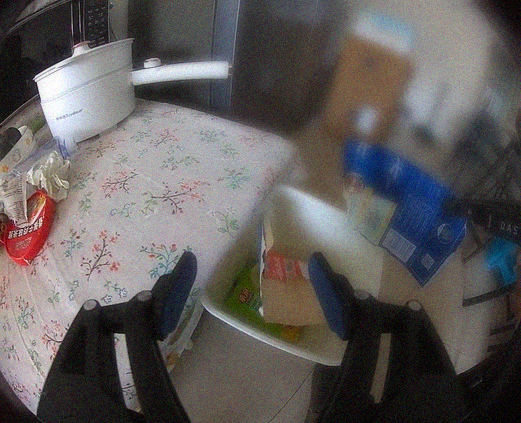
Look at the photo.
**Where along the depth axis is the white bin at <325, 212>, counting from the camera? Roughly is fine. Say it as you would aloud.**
thirty-one centimetres

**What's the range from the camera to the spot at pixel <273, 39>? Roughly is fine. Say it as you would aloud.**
forty centimetres

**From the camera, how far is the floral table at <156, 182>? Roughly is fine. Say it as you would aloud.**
twenty-three centimetres

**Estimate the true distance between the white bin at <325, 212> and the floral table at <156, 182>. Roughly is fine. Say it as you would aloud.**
twenty-five centimetres

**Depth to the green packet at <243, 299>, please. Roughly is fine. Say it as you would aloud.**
thirty-eight centimetres

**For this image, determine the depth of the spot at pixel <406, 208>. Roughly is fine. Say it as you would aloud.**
eighteen centimetres

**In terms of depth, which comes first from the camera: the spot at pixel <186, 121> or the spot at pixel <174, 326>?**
the spot at pixel <174, 326>

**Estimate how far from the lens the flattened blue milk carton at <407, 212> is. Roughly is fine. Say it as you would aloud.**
eighteen centimetres

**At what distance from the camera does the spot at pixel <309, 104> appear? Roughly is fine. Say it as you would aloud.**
eighty-eight centimetres

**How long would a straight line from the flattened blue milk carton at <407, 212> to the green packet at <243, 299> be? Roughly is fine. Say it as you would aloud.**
thirty-four centimetres

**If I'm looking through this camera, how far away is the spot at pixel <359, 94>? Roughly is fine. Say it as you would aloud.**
seventy-four centimetres

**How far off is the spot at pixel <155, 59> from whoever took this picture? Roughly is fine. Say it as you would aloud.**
twenty-eight centimetres

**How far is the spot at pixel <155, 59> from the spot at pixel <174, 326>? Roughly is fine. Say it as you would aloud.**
forty-two centimetres

